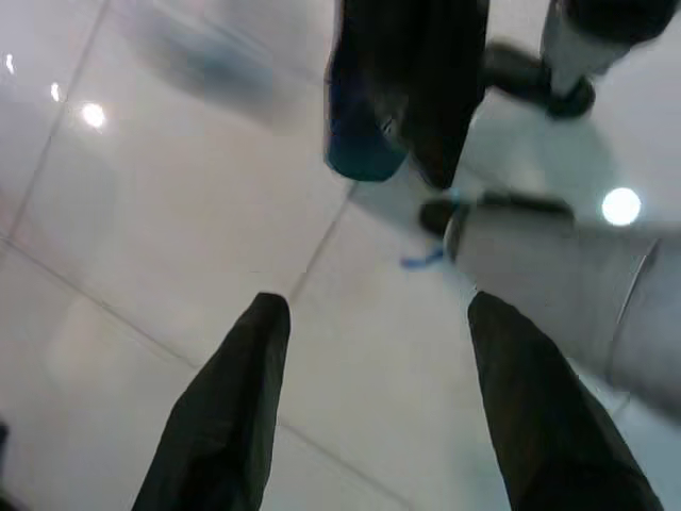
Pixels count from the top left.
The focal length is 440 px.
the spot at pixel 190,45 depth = 715 mm
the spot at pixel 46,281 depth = 834 mm
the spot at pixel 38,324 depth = 844 mm
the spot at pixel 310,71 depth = 657 mm
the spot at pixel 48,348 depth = 842 mm
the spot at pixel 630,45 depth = 343 mm
